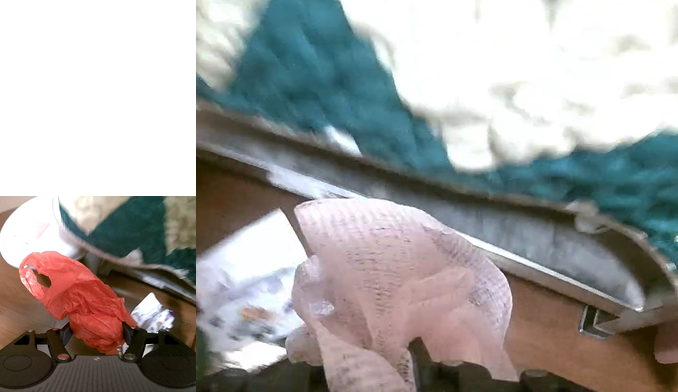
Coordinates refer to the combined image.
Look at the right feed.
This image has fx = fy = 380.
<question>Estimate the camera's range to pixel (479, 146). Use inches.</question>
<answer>6.5 inches</answer>
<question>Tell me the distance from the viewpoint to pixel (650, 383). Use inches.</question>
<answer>14.6 inches</answer>
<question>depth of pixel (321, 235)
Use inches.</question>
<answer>5.1 inches</answer>
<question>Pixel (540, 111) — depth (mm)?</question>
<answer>136 millimeters</answer>
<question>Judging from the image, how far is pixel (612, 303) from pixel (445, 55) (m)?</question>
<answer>0.274 meters</answer>
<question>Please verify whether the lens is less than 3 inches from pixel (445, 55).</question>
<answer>no</answer>
